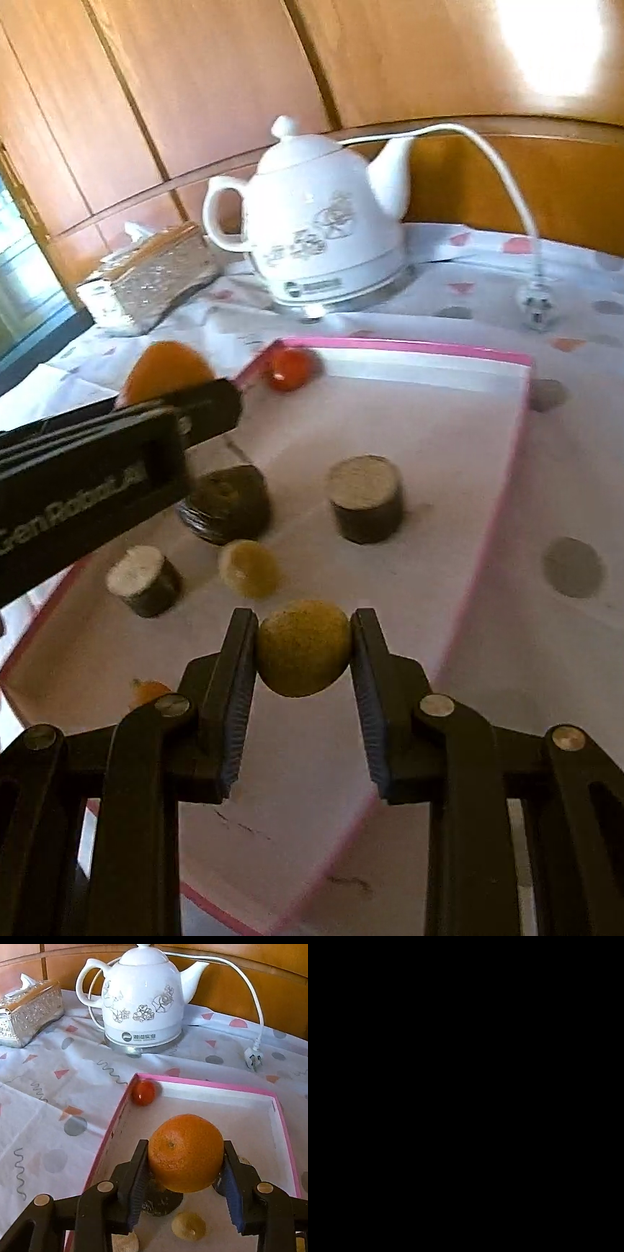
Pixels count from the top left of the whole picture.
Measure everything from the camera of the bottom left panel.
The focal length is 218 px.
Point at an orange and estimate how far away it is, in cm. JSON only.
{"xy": [186, 1153], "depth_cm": 9.5}
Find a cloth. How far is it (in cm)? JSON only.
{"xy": [9, 1125], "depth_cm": 21.8}
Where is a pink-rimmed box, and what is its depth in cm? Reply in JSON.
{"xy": [251, 1123], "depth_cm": 25.7}
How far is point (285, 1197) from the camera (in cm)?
6.8
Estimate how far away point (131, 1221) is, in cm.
6.6
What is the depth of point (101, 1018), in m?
0.43
